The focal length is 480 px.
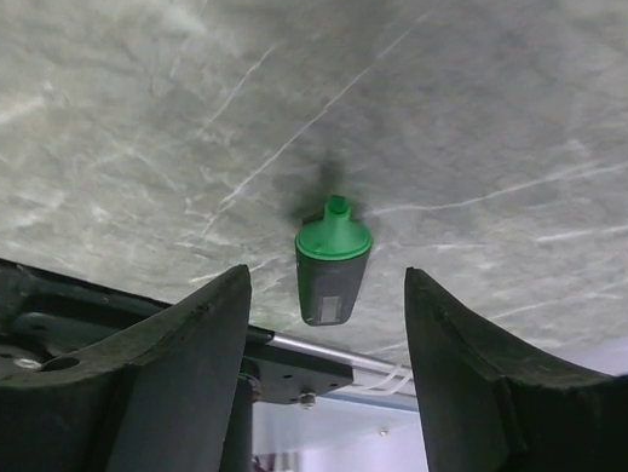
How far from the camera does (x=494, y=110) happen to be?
134 millimetres

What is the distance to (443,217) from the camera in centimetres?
17.9

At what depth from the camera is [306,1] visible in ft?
0.338

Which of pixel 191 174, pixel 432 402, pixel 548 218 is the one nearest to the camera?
pixel 432 402

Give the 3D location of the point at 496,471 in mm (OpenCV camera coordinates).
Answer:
(24, 31, 61)

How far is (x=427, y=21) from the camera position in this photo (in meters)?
0.109

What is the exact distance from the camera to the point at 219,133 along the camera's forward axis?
0.136m

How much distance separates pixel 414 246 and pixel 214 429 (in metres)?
0.113

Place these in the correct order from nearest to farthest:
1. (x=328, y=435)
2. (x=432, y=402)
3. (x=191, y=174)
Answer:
(x=432, y=402) → (x=191, y=174) → (x=328, y=435)

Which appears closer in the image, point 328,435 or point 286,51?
point 286,51

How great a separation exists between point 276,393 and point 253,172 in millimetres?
231

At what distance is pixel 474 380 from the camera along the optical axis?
0.065 m

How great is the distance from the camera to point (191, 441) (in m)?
0.097

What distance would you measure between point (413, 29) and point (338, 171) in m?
0.053

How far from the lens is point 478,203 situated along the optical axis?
17.4 cm

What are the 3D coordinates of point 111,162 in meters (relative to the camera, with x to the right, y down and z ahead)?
(-0.060, -0.022, 0.143)

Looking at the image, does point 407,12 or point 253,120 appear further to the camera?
point 253,120

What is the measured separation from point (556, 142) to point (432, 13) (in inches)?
2.68

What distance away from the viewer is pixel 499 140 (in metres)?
0.145

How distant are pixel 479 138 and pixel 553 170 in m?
0.036

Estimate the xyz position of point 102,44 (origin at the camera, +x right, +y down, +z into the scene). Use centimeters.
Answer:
(-4.8, -4.4, 10.9)

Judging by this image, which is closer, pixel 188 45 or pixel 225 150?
pixel 188 45

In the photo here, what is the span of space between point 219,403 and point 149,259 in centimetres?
9.1
